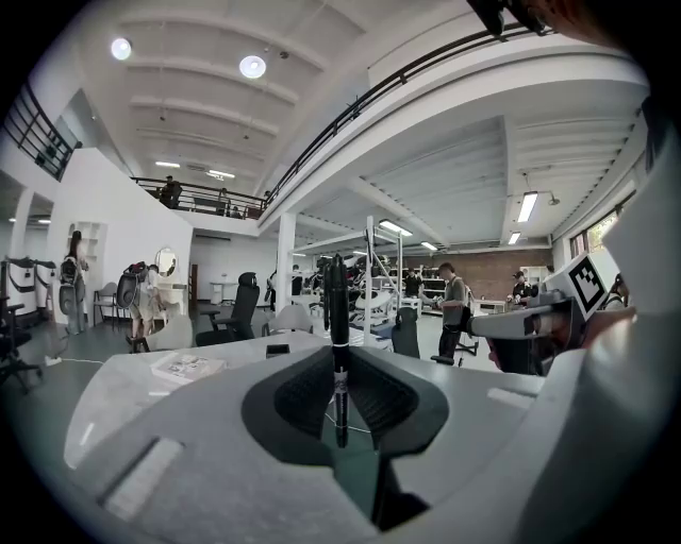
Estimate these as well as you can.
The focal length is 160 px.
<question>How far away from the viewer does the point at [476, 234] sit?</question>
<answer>Roughly 4.21 m from the viewpoint.</answer>
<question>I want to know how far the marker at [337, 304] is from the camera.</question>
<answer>0.10 m.</answer>
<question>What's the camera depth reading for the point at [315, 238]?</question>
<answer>Close to 5.85 m.</answer>
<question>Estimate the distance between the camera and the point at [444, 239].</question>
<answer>The camera is 5.16 m from the point at [444, 239].</answer>
